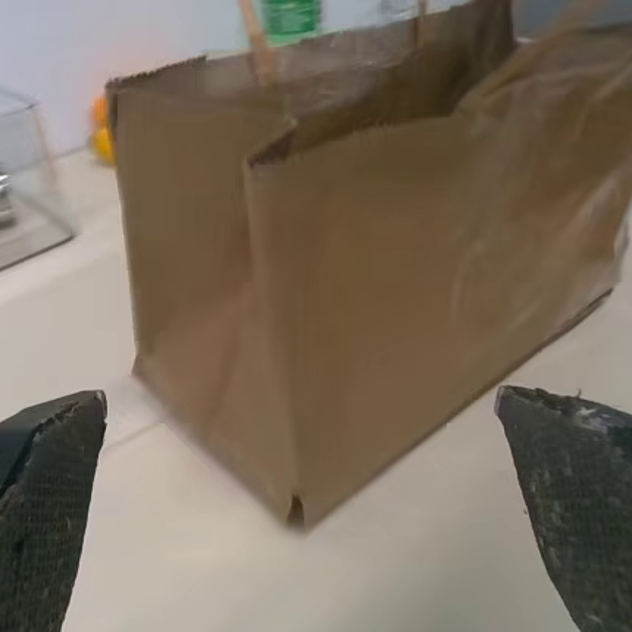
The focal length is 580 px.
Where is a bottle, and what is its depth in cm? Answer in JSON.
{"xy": [293, 21], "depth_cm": 57.4}
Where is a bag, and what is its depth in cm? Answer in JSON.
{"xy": [362, 234], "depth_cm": 16.6}
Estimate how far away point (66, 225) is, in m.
0.444
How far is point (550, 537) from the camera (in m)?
0.085
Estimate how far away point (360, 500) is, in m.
0.220
